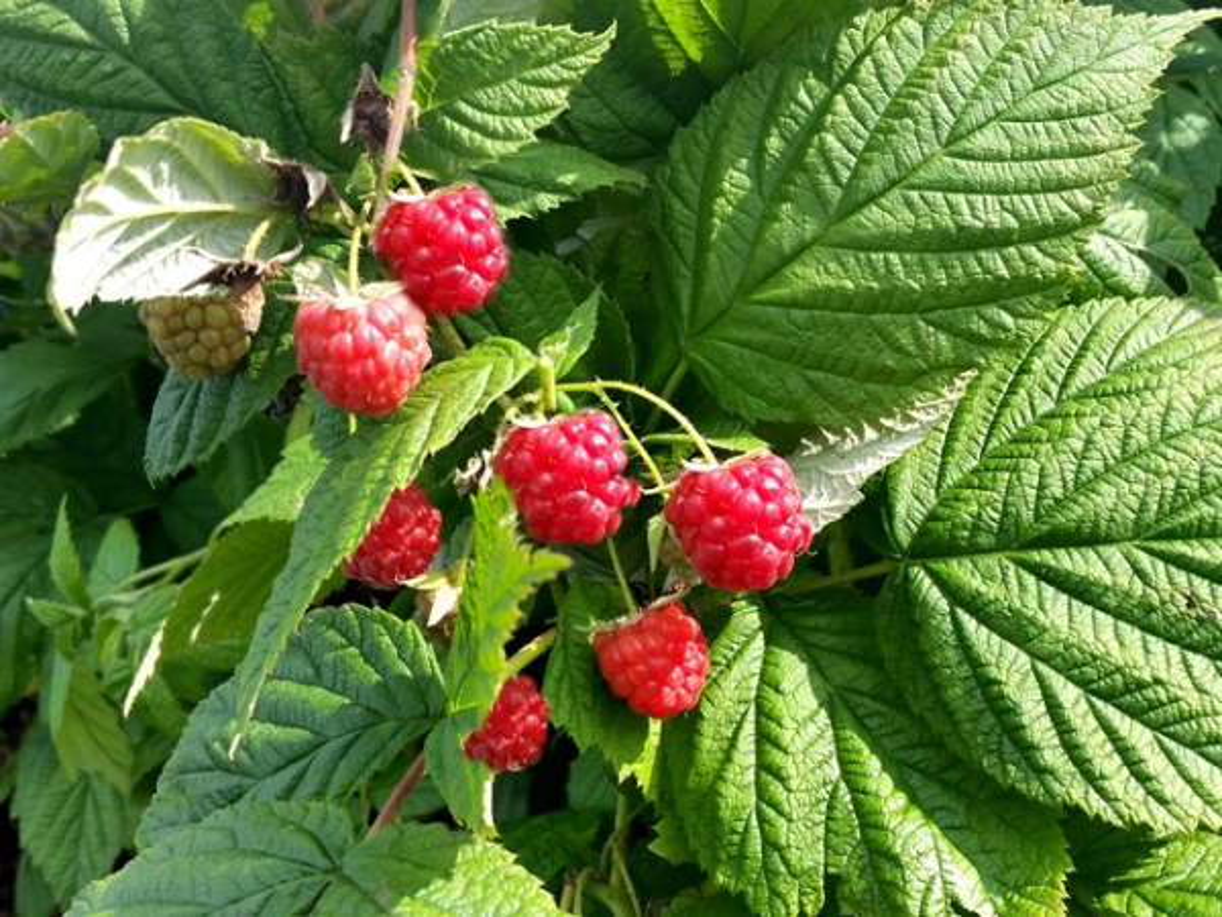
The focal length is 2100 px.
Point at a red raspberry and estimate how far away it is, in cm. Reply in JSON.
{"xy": [567, 477], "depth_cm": 27.6}
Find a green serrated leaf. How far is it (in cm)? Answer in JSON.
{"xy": [373, 490], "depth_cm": 27.1}
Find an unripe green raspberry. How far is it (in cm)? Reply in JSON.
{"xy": [204, 329], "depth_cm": 30.1}
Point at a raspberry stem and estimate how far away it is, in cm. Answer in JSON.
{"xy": [654, 402], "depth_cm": 30.2}
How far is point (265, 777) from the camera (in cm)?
33.4
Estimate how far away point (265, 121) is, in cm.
31.5
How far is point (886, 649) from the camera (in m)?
0.320
